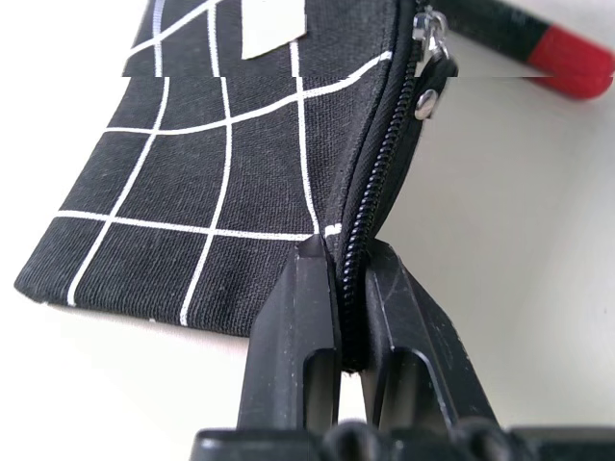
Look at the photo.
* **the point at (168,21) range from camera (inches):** 6.7
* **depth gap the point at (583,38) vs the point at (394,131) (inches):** 4.3
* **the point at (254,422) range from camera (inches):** 2.2
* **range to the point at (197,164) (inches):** 5.6
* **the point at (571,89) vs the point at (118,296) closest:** point at (118,296)
